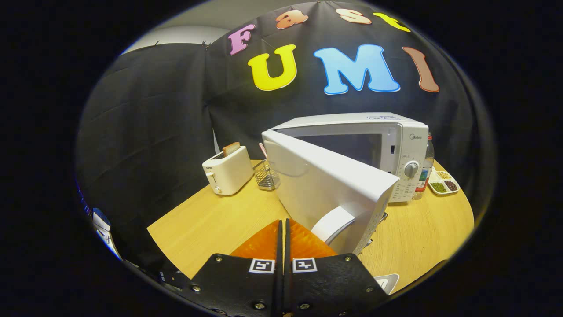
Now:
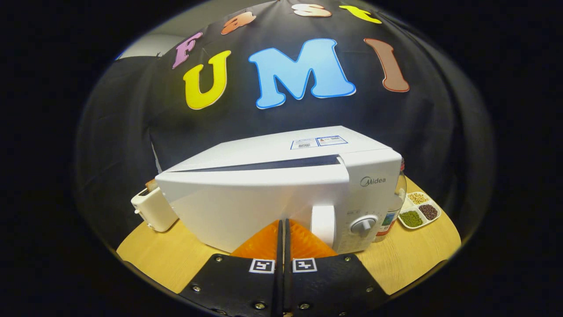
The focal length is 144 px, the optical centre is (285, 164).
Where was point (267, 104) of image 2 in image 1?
[333, 91]
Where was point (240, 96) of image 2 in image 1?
[307, 83]
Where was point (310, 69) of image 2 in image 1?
[366, 69]
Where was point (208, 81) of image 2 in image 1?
[277, 68]
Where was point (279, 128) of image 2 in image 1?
[343, 112]
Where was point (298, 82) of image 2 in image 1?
[357, 78]
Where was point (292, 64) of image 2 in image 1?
[352, 62]
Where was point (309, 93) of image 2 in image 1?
[366, 87]
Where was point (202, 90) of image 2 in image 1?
[272, 75]
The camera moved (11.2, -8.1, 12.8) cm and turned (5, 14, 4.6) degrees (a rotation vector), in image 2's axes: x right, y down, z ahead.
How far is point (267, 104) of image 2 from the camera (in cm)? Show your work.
Match in image 1: (333, 91)
Lens distortion: too large to triangulate
Depth by eye ≈ 48.0 cm
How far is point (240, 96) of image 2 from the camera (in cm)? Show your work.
Match in image 1: (307, 83)
Lens distortion: too large to triangulate
Depth by eye ≈ 48.6 cm
